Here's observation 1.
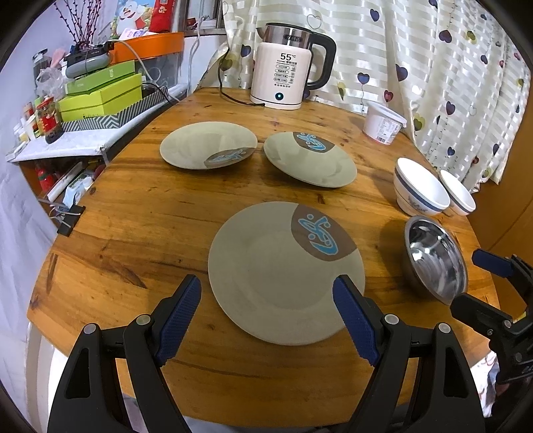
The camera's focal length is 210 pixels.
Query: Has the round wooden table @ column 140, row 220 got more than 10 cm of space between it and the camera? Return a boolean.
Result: True
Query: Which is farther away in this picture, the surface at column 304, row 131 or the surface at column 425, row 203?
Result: The surface at column 304, row 131.
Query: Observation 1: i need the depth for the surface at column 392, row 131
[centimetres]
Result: Approximately 41.3 cm.
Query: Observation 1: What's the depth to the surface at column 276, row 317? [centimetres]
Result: Approximately 15.5 cm.
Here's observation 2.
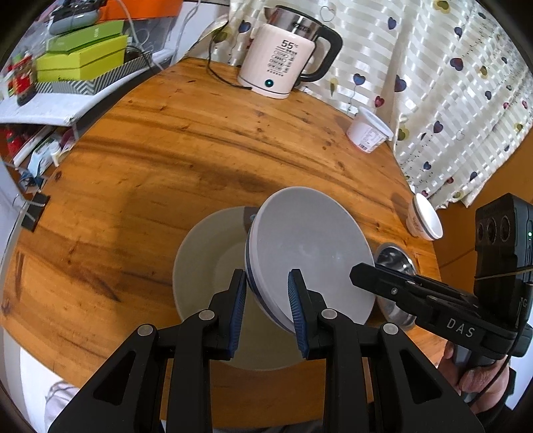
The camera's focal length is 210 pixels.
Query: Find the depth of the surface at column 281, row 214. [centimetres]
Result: Approximately 15.2 cm.
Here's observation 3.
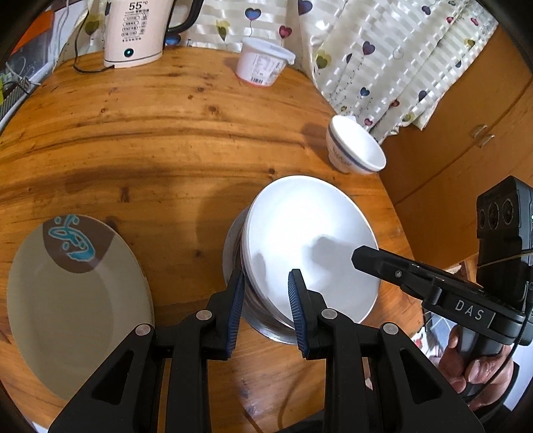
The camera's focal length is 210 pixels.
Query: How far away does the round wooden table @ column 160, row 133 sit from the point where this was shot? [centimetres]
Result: Approximately 21.5 cm.
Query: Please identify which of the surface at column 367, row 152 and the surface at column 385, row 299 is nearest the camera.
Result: The surface at column 385, row 299.
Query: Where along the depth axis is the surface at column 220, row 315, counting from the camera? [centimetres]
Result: Approximately 8.2 cm.
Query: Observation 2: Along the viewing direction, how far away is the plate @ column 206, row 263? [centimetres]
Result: Approximately 16.4 cm.
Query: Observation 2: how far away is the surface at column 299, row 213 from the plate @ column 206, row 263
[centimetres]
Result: Approximately 8.6 cm.
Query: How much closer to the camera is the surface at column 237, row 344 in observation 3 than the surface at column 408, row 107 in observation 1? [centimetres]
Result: 34.0 cm.
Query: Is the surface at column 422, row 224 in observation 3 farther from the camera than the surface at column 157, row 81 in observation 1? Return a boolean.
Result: True
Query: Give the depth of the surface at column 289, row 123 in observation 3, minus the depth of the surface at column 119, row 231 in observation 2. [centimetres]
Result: 15.9 cm.
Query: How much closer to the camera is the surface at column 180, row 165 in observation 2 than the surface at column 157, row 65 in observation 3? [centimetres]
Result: 5.0 cm.
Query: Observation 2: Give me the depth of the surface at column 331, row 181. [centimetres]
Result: Approximately 33.8 cm.
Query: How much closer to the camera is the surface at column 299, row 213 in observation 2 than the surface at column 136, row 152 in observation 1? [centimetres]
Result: 12.4 cm.
